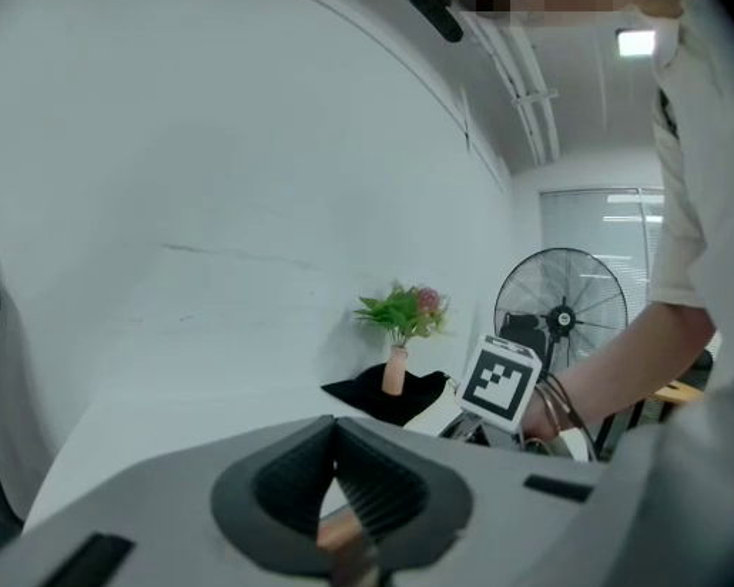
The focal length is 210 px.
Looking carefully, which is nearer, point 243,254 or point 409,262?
point 243,254

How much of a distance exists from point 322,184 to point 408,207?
362 mm

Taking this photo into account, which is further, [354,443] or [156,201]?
[156,201]

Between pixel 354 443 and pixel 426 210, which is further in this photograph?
pixel 426 210

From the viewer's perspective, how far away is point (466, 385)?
188 mm

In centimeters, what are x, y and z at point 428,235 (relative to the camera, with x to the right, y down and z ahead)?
(25.0, -23.5, 86.3)

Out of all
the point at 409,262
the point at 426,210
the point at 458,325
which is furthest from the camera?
the point at 458,325

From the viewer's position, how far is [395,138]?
72.4 cm

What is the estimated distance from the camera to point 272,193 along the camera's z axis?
1.414ft

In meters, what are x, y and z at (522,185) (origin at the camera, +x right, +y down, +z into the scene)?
(1.803, -1.249, 2.131)

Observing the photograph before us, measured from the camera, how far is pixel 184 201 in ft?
1.012

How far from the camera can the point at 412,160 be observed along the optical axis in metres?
0.795

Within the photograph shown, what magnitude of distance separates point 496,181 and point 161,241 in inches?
89.60

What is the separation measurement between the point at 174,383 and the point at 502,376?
521 mm

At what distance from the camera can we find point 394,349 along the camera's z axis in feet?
1.891

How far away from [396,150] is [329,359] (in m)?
0.760

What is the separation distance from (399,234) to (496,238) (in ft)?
4.239

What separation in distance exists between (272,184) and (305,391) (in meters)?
0.504

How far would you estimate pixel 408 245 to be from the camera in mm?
767

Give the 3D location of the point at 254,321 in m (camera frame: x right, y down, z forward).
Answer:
(-0.237, 0.057, 0.413)

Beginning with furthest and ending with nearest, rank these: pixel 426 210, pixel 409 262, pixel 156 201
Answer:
pixel 426 210
pixel 409 262
pixel 156 201

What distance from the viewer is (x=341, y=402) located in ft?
1.541

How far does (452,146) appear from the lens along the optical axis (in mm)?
1074
